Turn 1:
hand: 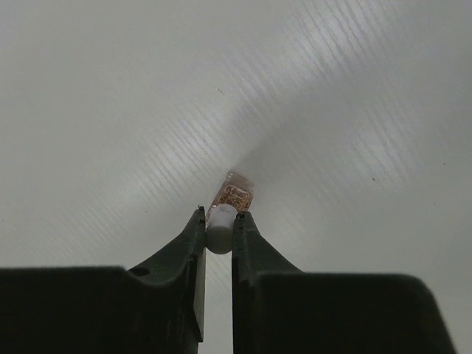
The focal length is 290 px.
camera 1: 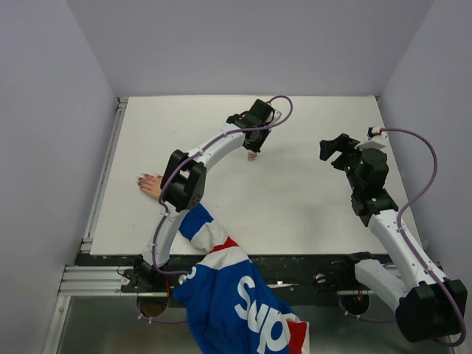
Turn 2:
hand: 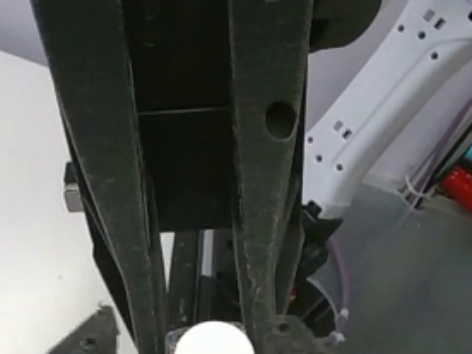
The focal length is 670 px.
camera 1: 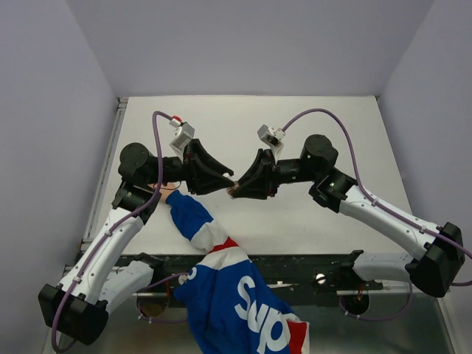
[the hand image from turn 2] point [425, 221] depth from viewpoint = 90.7 cm.
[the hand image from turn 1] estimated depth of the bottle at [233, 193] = 17.0 cm.
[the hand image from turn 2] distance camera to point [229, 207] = 22.4 cm.
